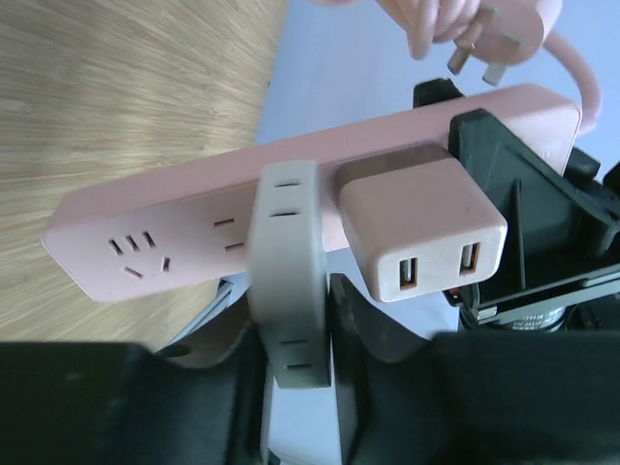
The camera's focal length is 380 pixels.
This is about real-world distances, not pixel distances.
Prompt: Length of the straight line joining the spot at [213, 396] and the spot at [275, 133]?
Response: 51.6 cm

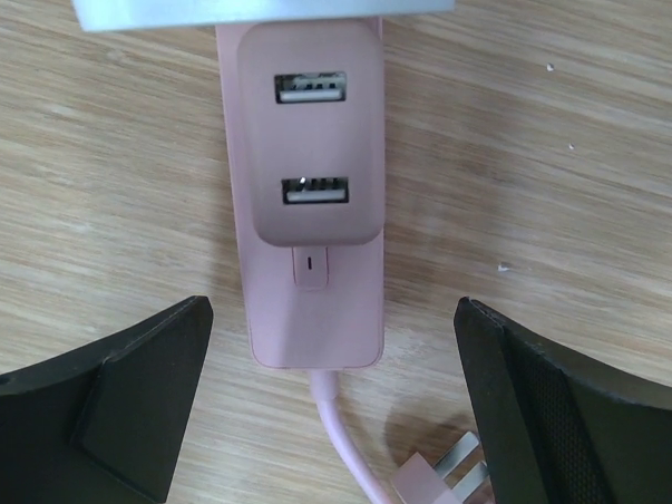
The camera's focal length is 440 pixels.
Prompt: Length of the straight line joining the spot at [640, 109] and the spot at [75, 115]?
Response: 18.9 cm

